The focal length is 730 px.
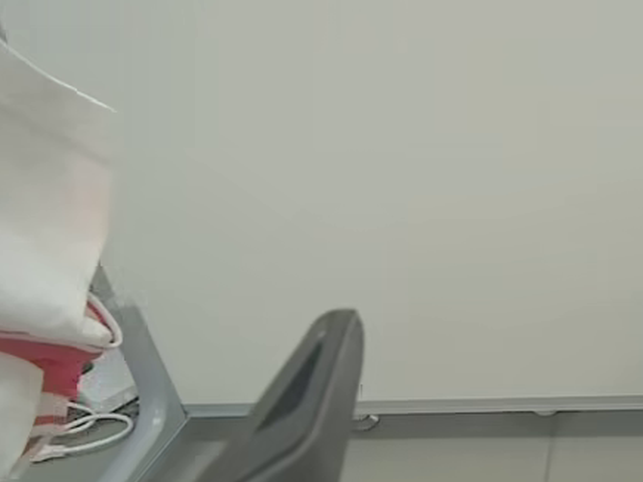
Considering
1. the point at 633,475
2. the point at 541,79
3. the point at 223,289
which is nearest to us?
the point at 541,79

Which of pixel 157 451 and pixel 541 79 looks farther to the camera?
pixel 157 451

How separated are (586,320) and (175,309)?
1.525 ft

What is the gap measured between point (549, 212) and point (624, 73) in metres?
0.16

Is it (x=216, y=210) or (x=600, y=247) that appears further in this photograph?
(x=216, y=210)

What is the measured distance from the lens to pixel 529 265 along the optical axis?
72.5cm

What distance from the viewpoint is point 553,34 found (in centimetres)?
60.5

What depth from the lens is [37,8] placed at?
0.76 metres

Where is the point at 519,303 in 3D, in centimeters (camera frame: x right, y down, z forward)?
(20.6, 6.8, 75.3)

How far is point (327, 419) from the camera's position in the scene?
0.09m

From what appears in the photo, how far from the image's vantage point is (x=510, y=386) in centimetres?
80.9

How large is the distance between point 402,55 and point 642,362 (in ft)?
1.35

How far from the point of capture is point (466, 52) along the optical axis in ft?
2.10

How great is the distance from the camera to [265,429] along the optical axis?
0.09 m

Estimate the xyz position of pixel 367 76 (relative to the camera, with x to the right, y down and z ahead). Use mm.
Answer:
(42, -152, 680)

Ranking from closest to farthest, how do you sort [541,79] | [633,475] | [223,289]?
[541,79], [633,475], [223,289]

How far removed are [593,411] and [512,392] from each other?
95mm

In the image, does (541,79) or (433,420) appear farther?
(433,420)

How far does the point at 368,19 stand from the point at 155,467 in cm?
59.4

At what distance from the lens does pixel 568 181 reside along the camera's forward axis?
66.6 cm

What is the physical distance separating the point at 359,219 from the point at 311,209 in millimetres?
51

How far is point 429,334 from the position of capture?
80.9 cm

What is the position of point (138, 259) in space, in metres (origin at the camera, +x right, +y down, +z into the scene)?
(-0.195, 0.020, 0.876)
